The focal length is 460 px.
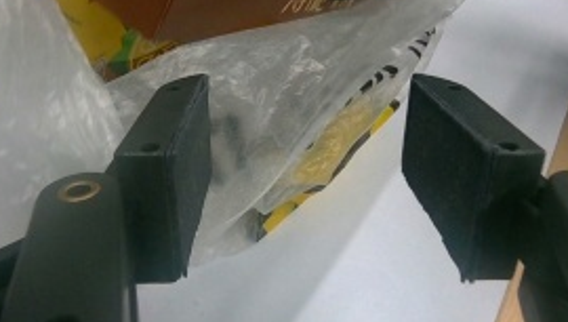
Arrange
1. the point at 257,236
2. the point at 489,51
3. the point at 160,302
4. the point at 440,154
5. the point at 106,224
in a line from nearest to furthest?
the point at 106,224 < the point at 440,154 < the point at 160,302 < the point at 257,236 < the point at 489,51

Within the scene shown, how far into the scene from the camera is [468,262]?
0.290 feet

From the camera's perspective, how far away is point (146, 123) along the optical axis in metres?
0.09

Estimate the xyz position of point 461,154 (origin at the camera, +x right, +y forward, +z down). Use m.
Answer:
(0.033, 0.086, -0.001)

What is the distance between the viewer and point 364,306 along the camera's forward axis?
0.18 m

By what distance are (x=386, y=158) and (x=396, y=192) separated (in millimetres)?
23

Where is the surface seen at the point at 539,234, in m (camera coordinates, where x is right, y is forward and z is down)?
(0.042, 0.077, 0.012)

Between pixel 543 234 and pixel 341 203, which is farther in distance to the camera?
pixel 341 203

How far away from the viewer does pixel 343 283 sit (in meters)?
0.18

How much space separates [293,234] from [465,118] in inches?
4.59

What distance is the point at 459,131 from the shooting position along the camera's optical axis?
8.6 centimetres

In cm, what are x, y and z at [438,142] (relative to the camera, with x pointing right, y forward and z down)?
(3.2, 9.4, -0.4)

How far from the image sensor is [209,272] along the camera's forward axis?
16.9 cm

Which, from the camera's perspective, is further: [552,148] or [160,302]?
[552,148]

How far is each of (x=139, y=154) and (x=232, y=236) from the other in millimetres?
107

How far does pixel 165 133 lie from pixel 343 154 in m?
0.12

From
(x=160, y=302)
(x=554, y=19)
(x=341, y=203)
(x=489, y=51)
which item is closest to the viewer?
(x=160, y=302)

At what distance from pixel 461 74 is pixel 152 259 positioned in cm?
30.9

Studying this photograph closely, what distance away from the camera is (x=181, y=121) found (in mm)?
86

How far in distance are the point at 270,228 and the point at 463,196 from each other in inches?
4.27

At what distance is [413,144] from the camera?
4.19 inches

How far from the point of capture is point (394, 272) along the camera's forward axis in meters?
0.20
